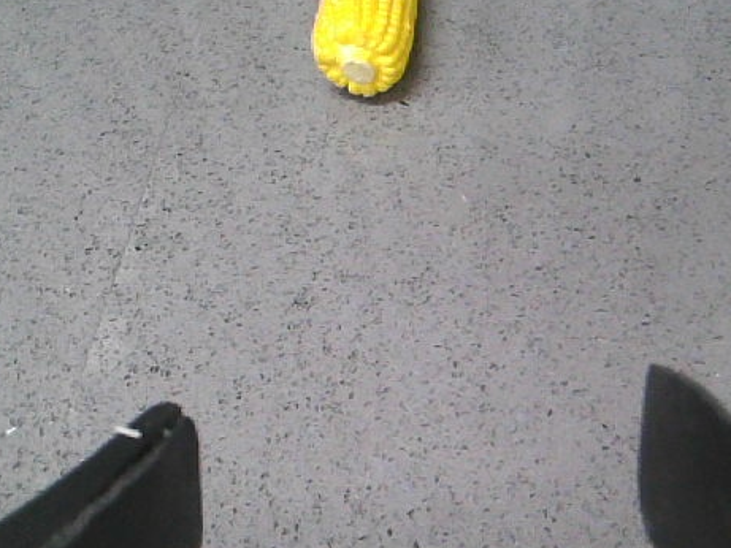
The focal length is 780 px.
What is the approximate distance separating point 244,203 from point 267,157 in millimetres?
32

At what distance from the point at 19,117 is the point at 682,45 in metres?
0.361

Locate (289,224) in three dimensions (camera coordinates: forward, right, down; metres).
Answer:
(0.367, -0.036, -0.023)

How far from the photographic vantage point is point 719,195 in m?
0.357

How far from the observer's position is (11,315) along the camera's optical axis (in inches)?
13.63

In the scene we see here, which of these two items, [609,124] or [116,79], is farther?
[116,79]

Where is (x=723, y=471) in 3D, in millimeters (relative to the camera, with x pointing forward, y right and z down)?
(89, 41, 23)

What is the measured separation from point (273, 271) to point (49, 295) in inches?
3.80

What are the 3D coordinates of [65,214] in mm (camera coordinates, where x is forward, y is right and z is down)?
(379, -141, -28)

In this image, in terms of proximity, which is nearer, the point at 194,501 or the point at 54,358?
the point at 194,501

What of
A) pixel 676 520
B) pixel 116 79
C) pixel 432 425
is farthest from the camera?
pixel 116 79

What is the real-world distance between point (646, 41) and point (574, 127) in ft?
0.275

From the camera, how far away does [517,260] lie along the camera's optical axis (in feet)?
1.128

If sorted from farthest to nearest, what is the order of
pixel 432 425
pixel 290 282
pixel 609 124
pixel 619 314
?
pixel 609 124 > pixel 290 282 > pixel 619 314 > pixel 432 425

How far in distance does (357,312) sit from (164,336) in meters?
0.081

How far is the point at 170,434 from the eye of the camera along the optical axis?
10.5 centimetres

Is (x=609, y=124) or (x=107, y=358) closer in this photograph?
(x=107, y=358)

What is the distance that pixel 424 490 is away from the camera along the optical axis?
286 millimetres

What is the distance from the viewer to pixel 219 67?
1.444ft

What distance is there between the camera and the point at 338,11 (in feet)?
1.285

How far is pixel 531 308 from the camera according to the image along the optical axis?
0.328m

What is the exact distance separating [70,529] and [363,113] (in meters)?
0.346

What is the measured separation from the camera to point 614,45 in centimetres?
42.8
